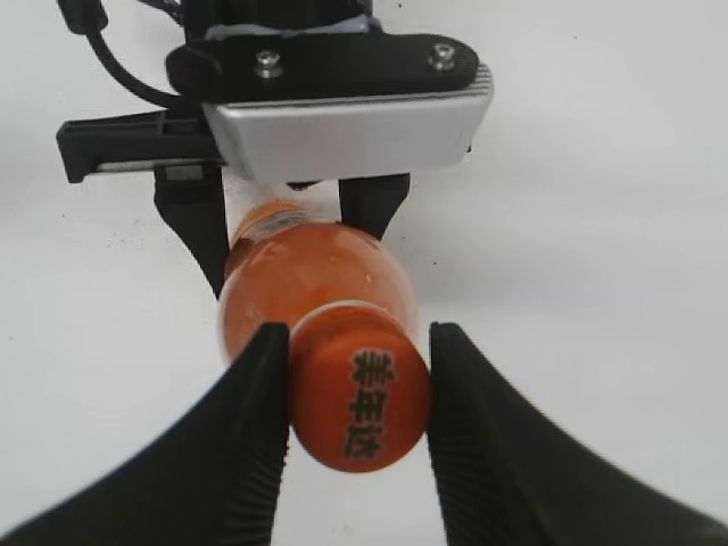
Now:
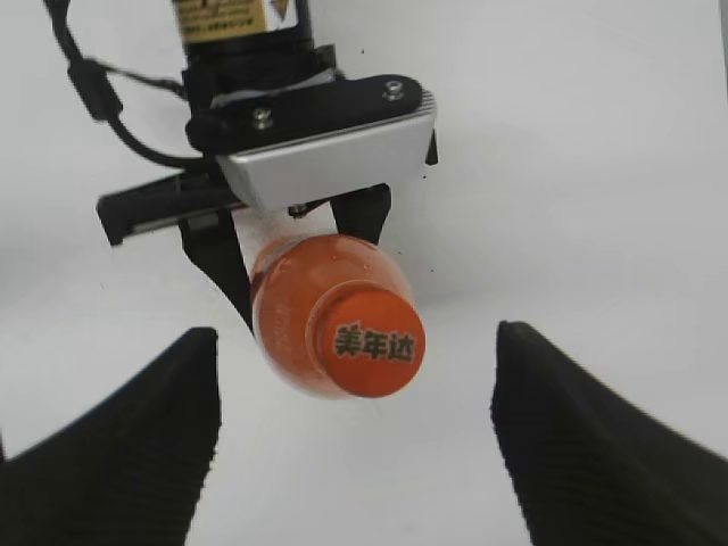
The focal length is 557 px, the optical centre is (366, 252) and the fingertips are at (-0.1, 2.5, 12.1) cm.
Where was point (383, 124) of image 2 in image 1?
[423, 99]
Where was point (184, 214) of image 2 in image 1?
[163, 160]
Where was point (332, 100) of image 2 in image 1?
[361, 56]
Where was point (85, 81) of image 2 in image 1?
out of view
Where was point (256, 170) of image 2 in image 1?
[249, 130]
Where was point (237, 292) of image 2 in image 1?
[210, 263]
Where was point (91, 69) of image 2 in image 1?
out of view
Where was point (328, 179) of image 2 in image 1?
[340, 156]
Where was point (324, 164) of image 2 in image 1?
[339, 136]
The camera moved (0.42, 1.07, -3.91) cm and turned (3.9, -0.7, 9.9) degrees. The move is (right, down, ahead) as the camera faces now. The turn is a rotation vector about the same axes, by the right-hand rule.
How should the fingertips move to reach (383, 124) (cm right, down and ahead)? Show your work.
In image 1: (423, 99)
Lens distortion: small
Corrected for the turn = (423, 99) rotated by (-3.9, 0.7, -9.9) degrees = (405, 131)
Shift in x = 405 - 383 = 22 px
Pixels from centre = 405 - 366 = 39 px
Depth = (focal length * move right - pixels from centre * move ahead) / shift = (557 * 0.42 - 39 * (-3.91)) / 22 = (233.94 - (-152.49)) / 22 = 386.43 / 22 = 17.6 cm
Right of the camera = (x - centre x) * depth / focal length = (383 - 366) * 17.6 / 557 = 0.5 cm
Down from the camera = (y - centre y) * depth / focal length = (124 - 252) * 17.6 / 557 = -4.0 cm
Offset = (right, down, depth) - fingertips = (0.5, -4.0, 17.6) - (-0.1, 2.5, 12.1) = (0.6, -6.5, 5.5) cm
Between the fingers? no
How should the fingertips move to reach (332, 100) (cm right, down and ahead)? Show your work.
In image 1: (361, 56)
Lens distortion: small
Corrected for the turn = (361, 56) rotated by (-3.9, 0.7, -9.9) degrees = (338, 101)
Shift in x = 338 - 332 = 6 px, too small to triangulate
Estimated depth ≈ 18.0 cm
Right of the camera = (x - centre x) * depth / focal length = (332 - 366) * 18.0 / 557 = -1.1 cm
Down from the camera = (y - centre y) * depth / focal length = (100 - 252) * 18.0 / 557 = -4.9 cm
Offset = (right, down, depth) - fingertips = (-1.1, -4.9, 18.0) - (-0.1, 2.5, 12.1) = (-1.0, -7.4, 5.9) cm
Between the fingers? no
